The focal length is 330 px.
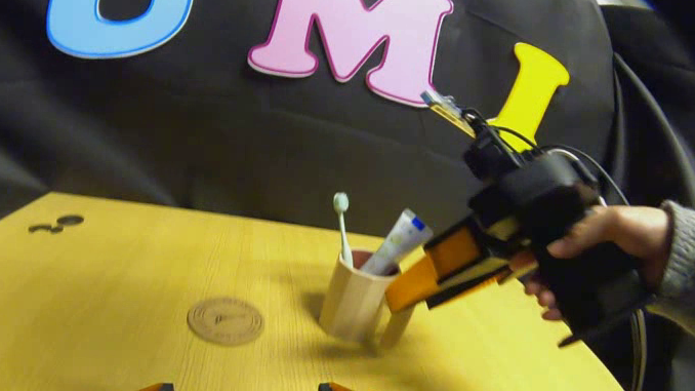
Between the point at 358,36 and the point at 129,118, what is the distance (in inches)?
17.60

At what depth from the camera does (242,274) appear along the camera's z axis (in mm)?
446

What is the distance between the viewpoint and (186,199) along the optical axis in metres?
0.607

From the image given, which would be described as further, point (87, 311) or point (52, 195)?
point (52, 195)

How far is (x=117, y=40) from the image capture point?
405mm

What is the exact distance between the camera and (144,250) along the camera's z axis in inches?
16.59

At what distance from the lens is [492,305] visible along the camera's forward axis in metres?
0.560

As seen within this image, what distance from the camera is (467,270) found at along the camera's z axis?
0.843ft

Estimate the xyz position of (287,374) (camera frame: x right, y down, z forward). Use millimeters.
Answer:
(-50, 200, 278)

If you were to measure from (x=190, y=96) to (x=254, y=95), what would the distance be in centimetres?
11.4

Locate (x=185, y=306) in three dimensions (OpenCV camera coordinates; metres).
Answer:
(-0.189, 0.149, 0.333)

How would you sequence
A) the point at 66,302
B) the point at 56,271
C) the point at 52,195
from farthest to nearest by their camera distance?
1. the point at 52,195
2. the point at 56,271
3. the point at 66,302

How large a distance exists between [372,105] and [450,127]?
17.3cm

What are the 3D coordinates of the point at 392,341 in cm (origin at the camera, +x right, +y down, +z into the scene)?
(6.3, 19.2, 35.8)

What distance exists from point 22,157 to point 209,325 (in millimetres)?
579

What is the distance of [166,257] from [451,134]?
0.590 metres

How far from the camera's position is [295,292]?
0.436 metres

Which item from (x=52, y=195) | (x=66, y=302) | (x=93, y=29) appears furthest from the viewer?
(x=52, y=195)

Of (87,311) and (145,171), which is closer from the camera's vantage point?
(87,311)

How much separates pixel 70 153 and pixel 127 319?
18.00 inches

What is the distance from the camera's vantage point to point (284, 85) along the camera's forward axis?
54.3 cm

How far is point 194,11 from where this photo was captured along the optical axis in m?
0.432
